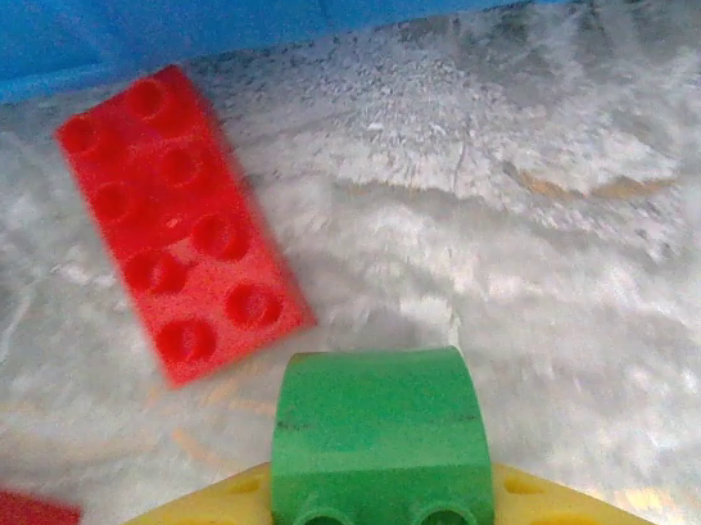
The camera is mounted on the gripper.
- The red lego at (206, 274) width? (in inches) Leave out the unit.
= 1.2
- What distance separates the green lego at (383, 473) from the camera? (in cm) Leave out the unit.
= 7.6
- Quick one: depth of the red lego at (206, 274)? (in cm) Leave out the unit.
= 10.7
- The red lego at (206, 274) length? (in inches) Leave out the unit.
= 2.5
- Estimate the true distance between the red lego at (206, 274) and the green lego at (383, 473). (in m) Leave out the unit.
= 0.058
